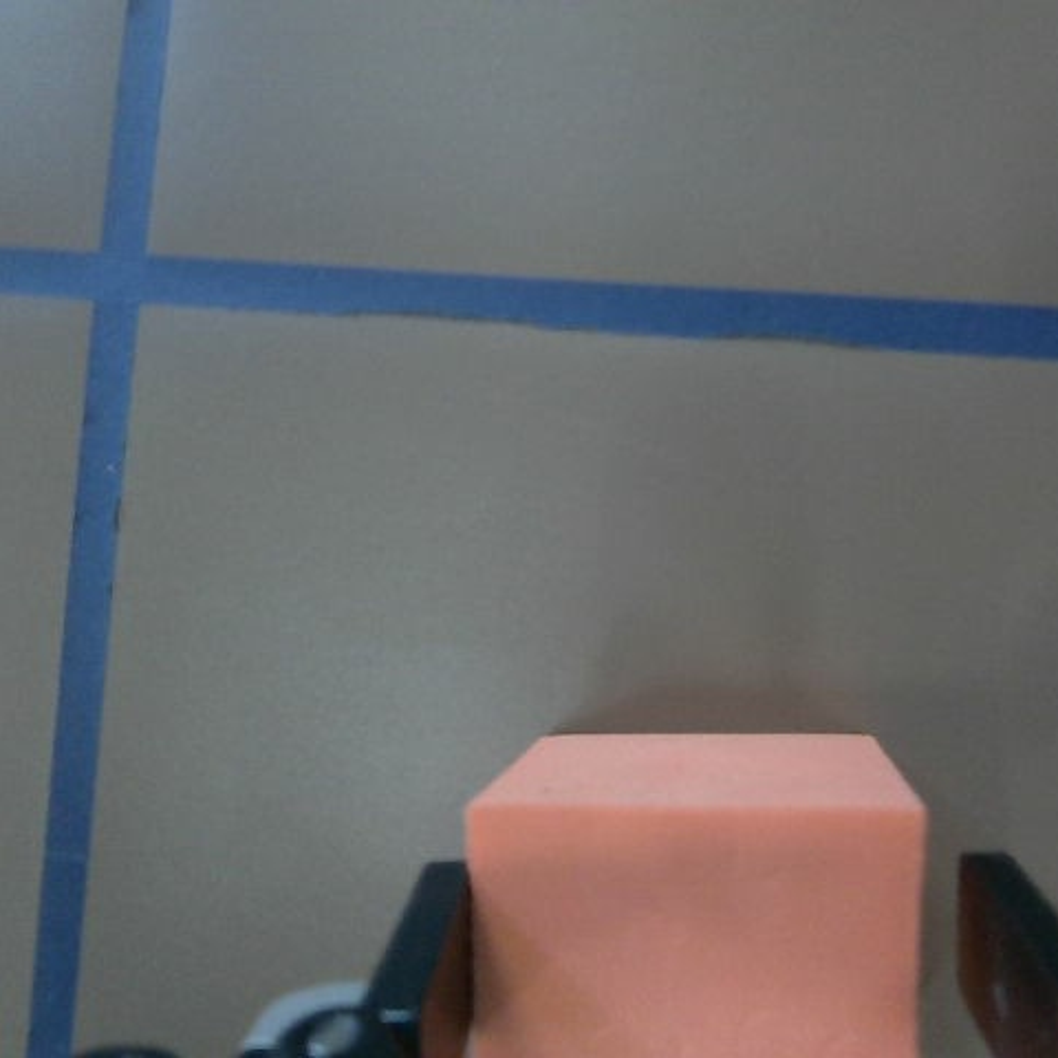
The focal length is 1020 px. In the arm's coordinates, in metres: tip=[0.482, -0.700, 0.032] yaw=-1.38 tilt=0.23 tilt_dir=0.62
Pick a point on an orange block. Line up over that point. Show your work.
Orange block: at (688, 893)
Going straight down, the gripper lands at: (713, 901)
Offset right in the image ≈ -0.003 m
Offset up in the image ≈ 0.006 m
Image right, in the arm's axes = (cos(yaw), sin(yaw)) = (cos(-1.38), sin(-1.38)) = (0.190, -0.982)
Image up, in the arm's axes = (-sin(yaw), cos(yaw)) = (0.982, 0.190)
Move = offset right * image right + offset up * image up = -0.003 * (0.190, -0.982) + 0.006 * (0.982, 0.190) = (0.005, 0.004) m
Target = tip + move = (0.482, -0.700) + (0.005, 0.004) = (0.487, -0.696) m
Distance to move = sqrt(0.005^2 + 0.004^2) = 0.006 m
Lined up to begin with (within 0.02 m)? 0.006 < 0.02, so yes
